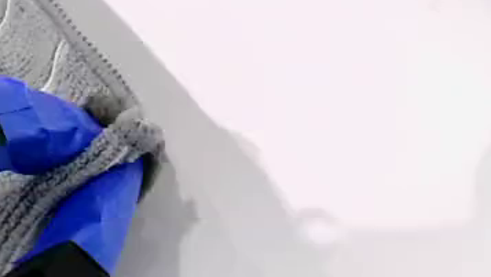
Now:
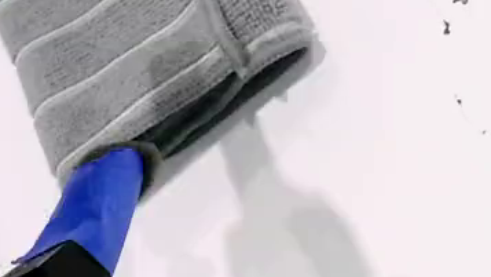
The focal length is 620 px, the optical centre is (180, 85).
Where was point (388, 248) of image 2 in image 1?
out of view
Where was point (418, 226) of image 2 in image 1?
out of view
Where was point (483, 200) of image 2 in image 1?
out of view
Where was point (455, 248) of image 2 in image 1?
out of view
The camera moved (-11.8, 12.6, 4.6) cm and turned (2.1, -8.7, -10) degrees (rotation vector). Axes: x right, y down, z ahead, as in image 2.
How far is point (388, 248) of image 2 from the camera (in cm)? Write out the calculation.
Same point in image 1: out of view, so can't triangulate
Depth ~ 19.7 cm
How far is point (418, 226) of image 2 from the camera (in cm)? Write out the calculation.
Same point in image 1: out of view, so can't triangulate
Depth ~ 19.2 cm
